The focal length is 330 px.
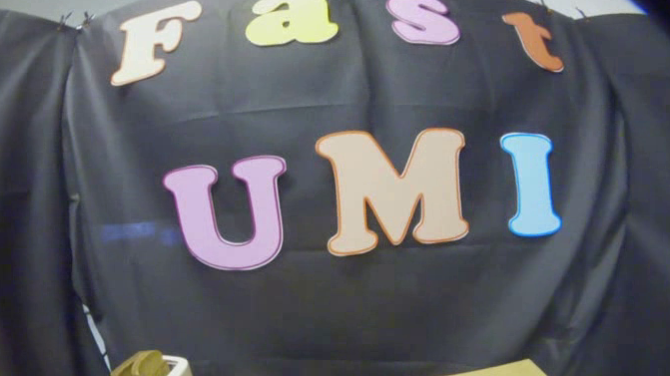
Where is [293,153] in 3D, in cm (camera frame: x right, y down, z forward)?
(-9.0, -9.2, 72.9)

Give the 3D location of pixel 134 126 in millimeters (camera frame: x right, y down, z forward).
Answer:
(-499, -218, 729)

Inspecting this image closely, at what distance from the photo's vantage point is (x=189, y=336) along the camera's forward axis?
0.682 m

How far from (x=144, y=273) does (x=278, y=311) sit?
362 mm

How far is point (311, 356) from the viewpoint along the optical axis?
69.5 cm

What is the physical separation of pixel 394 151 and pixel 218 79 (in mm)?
462

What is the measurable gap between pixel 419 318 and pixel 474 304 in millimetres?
154

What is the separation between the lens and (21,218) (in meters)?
0.544

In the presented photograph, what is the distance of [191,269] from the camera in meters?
0.701

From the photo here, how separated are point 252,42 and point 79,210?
67.9cm

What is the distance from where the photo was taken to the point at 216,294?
27.47 inches

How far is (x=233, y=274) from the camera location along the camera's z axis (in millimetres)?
704

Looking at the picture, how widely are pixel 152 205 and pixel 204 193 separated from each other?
0.143 metres

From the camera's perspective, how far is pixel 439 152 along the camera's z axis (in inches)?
29.56

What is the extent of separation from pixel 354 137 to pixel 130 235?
1.996 ft

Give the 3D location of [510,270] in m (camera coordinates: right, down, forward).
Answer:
(0.464, 0.211, 0.742)

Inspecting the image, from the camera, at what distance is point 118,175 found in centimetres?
71.2

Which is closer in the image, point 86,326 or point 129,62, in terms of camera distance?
point 86,326

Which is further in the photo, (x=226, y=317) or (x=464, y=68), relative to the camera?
(x=464, y=68)

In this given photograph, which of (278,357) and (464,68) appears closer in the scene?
(278,357)

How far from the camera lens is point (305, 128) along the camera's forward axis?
2.407ft
